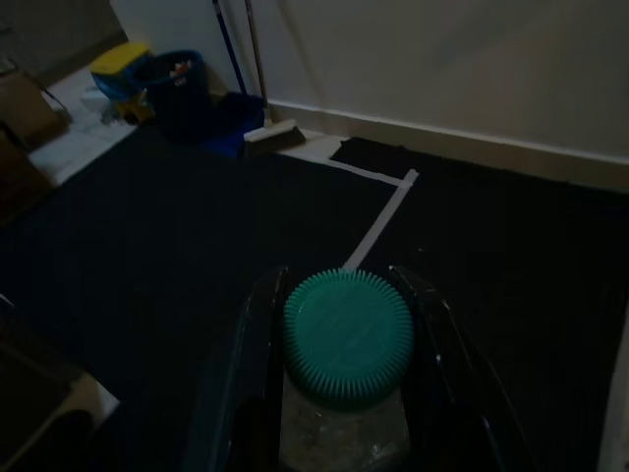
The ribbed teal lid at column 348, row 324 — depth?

3.1 in

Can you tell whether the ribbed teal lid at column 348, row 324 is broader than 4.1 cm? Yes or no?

No

